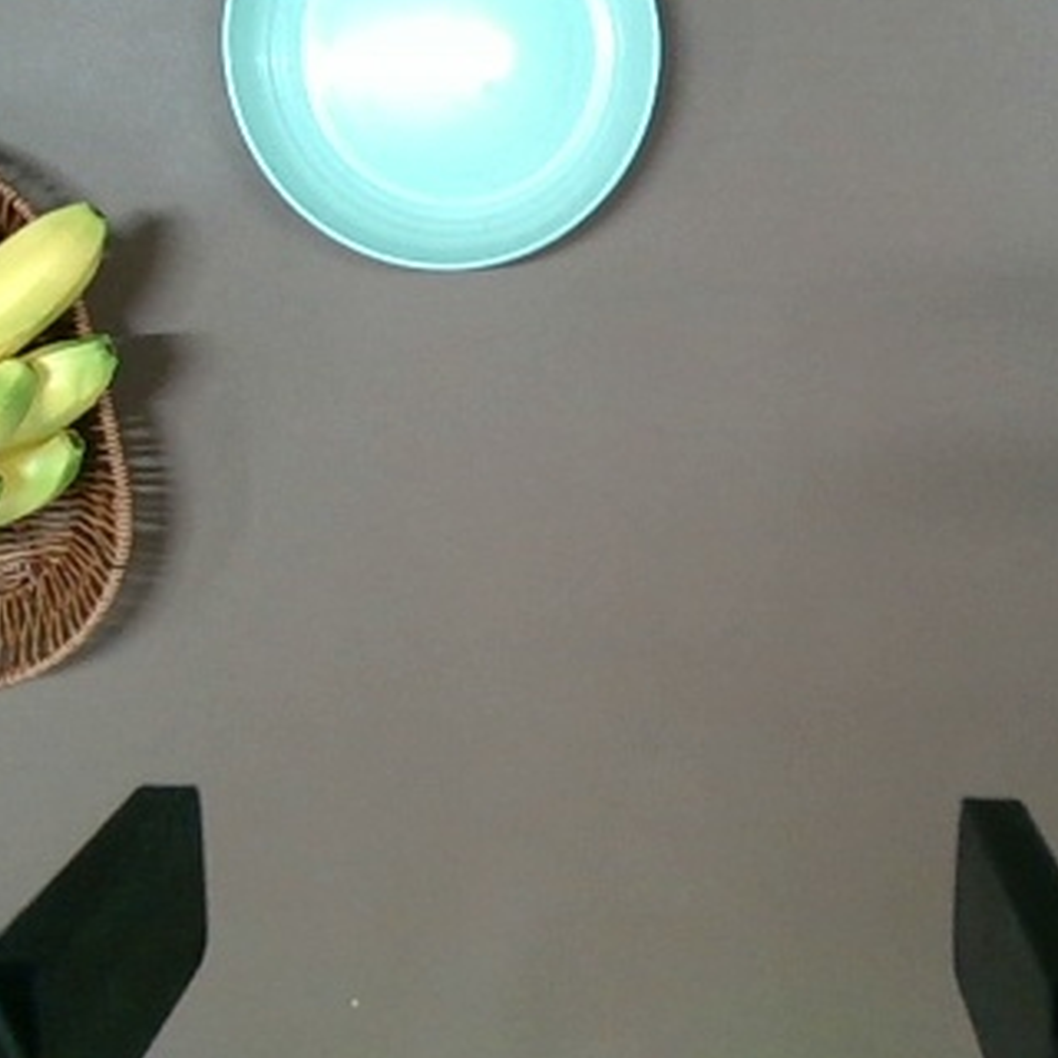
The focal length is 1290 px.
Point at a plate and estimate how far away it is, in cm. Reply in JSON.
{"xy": [441, 11], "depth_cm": 59.2}
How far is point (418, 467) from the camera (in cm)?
64.0
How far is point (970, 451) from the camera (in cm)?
63.0
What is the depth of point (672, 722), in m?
0.66
